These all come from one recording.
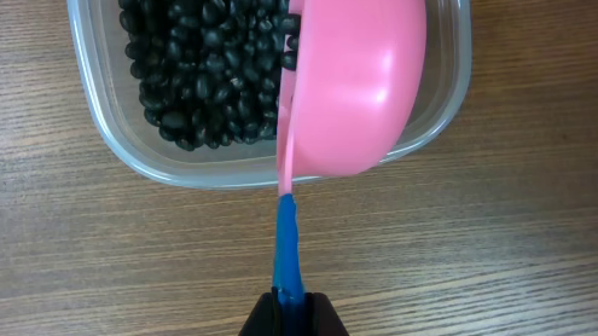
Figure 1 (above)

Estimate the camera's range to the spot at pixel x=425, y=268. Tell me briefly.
It's 26.3 cm away.

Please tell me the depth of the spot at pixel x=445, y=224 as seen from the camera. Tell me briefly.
Estimated at 26.0 cm.

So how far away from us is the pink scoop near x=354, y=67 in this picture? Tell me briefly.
Depth: 9.5 cm.

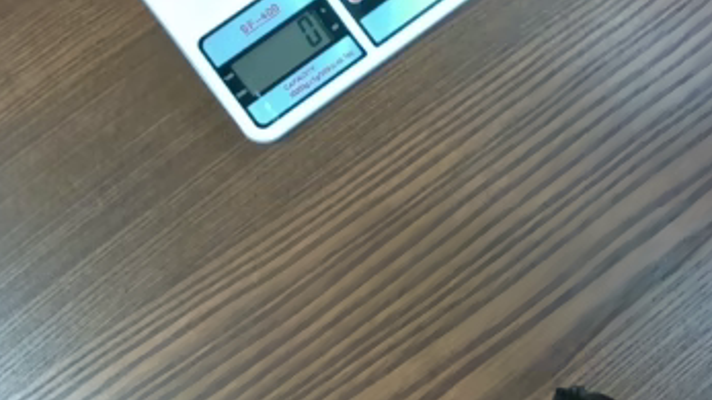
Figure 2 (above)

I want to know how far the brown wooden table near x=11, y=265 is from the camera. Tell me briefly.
The brown wooden table near x=11, y=265 sits about 31.0 cm away.

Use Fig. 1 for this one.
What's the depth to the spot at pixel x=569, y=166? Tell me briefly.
Maybe 26.4 cm.

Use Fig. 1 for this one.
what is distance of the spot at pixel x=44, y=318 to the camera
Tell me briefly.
Close to 23.7 cm.

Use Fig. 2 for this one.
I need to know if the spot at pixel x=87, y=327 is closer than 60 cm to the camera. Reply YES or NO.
YES

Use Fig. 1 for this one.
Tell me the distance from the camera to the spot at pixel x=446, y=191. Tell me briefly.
25.6 cm.

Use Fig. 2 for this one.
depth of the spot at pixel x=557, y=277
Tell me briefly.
Approximately 35.2 cm.

